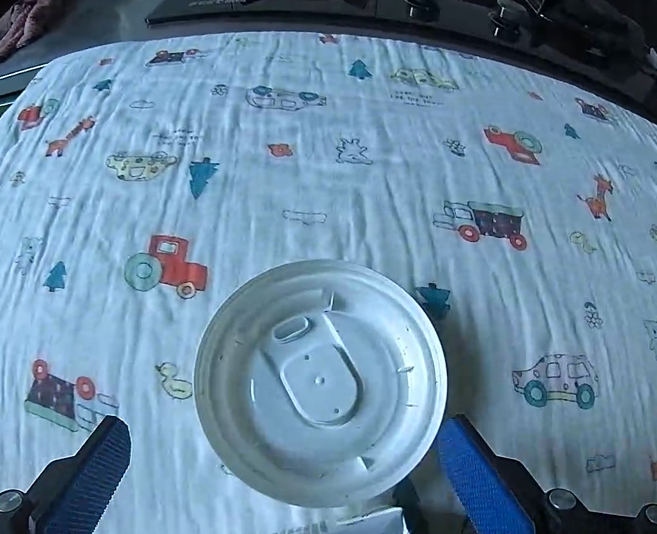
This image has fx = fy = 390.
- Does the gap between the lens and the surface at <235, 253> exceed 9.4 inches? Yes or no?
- No.
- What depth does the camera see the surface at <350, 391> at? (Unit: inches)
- 6.0 inches.
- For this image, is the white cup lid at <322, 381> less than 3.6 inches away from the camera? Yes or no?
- No.
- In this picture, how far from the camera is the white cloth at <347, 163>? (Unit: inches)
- 8.6 inches.
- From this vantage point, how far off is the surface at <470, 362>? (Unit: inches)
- 6.4 inches.
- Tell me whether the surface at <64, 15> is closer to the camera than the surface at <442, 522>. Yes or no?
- No.
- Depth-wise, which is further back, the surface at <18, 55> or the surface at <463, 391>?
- The surface at <18, 55>.
